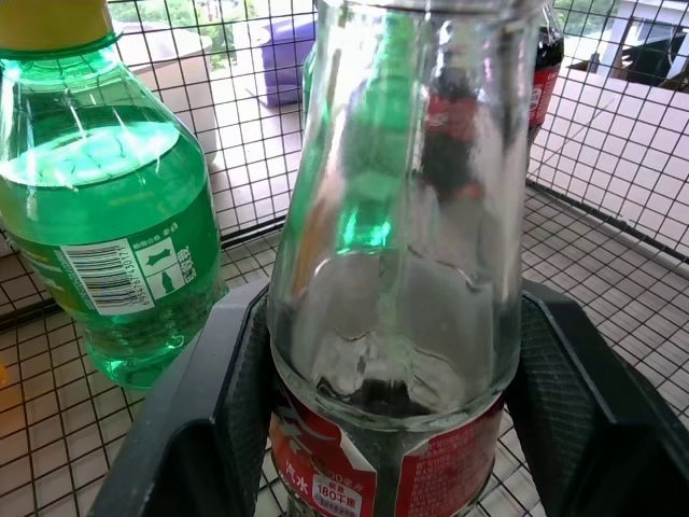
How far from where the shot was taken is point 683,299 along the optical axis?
263mm

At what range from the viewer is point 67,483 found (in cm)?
17.5

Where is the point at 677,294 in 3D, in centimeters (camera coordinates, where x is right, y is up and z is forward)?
(21.3, -2.1, 26.7)

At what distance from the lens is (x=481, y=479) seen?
0.080m

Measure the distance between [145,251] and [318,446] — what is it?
3.31 inches

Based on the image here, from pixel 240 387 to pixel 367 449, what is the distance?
2.2cm

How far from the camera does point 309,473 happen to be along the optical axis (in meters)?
0.076

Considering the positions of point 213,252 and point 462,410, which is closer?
point 462,410

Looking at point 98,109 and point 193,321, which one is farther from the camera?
point 193,321

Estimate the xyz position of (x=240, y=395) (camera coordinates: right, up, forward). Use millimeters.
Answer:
(-16, -21, 65)

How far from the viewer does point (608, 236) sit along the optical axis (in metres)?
0.314

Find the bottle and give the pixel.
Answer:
(398, 270)

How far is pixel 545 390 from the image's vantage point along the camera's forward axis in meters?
0.068

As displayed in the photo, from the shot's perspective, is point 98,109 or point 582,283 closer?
point 98,109

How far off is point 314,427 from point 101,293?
0.300 feet

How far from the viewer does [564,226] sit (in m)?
0.322

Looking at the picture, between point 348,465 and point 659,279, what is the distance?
295mm

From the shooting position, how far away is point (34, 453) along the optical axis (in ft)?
0.607
